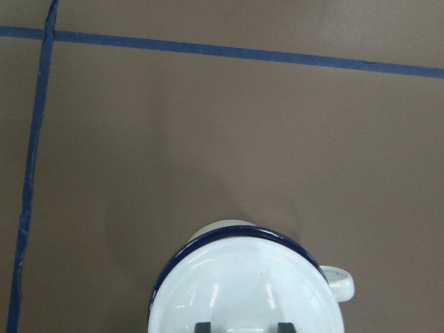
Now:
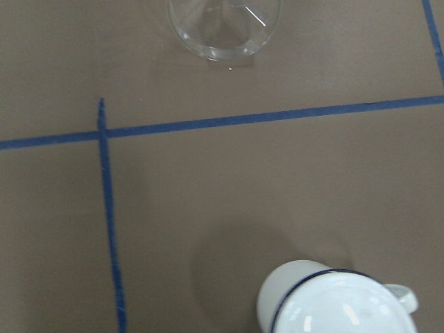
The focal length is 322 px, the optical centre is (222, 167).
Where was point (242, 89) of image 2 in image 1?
[221, 14]
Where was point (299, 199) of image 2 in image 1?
[258, 155]
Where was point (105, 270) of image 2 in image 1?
[17, 187]
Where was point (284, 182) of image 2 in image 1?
[245, 132]
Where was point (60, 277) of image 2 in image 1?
out of view
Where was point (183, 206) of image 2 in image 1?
[122, 134]
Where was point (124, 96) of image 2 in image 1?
out of view
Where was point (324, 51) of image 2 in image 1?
out of view
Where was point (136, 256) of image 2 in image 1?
[55, 178]
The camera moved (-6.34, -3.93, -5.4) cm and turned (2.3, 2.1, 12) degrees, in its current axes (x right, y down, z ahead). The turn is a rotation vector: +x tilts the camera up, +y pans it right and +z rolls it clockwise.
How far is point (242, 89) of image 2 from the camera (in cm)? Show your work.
In image 1: (221, 14)
Lens distortion: small
Corrected for the turn = (221, 14) rotated by (-2.3, -2.1, -12) degrees = (179, 34)
Parallax in x = 179 - 242 = -63 px
Pixels from centre = 179 - 222 = -43 px
Depth = (focal length * move right - pixels from centre * move ahead) / parallax = (322 * (-6.34) - (-43) * (-5.4)) / (-63) = (-2041.48 - 232.2) / (-63) = -2273.68 / (-63) = 36.1 cm
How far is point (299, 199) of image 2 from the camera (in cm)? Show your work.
In image 1: (258, 155)
Lens distortion: small
Corrected for the turn = (258, 155) rotated by (-2.3, -2.1, -12) degrees = (244, 162)
Parallax in x = 244 - 299 = -55 px
Pixels from centre = 244 - 222 = 22 px
Depth = (focal length * move right - pixels from centre * move ahead) / parallax = (322 * (-6.34) - 22 * (-5.4)) / (-55) = (-2041.48 - (-118.8)) / (-55) = -1922.68 / (-55) = 35.0 cm
